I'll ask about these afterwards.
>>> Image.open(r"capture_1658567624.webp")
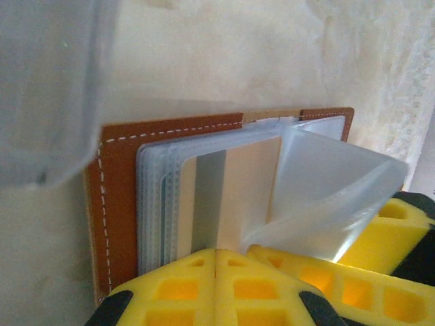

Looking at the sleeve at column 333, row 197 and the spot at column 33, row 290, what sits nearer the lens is the spot at column 33, row 290.
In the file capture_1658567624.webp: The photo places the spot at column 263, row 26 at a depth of 4 inches.
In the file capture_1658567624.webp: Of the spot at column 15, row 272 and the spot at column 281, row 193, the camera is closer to the spot at column 15, row 272.
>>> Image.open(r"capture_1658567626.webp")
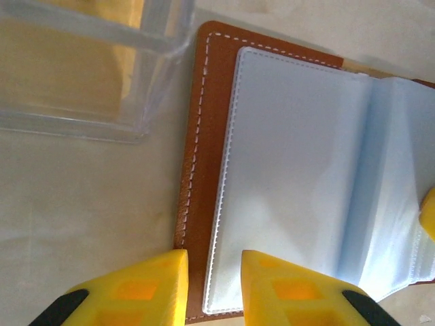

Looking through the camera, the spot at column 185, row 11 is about 3 inches away.
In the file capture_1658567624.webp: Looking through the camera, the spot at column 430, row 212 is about 4 inches away.
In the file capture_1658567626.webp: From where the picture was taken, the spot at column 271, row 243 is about 4 inches away.
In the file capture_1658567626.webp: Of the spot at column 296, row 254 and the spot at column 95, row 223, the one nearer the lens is the spot at column 95, row 223.
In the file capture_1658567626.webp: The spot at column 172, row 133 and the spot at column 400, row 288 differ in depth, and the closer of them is the spot at column 172, row 133.
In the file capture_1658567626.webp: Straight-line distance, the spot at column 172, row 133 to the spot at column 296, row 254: 3 inches.
